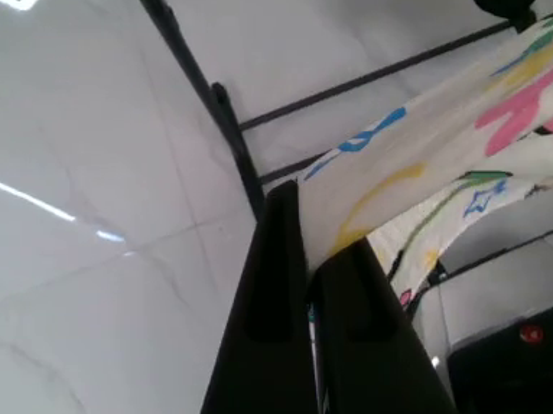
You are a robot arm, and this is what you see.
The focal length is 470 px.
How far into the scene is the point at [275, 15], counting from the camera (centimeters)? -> 118.1 centimeters.
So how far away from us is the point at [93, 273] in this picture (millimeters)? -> 1044 millimeters.
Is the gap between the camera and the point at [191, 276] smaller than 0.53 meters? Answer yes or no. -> No.
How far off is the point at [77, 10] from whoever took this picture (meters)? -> 1.194 meters.
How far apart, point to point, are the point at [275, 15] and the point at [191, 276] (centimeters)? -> 68.1 centimeters.
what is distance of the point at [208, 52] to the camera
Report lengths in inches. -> 46.2 inches.
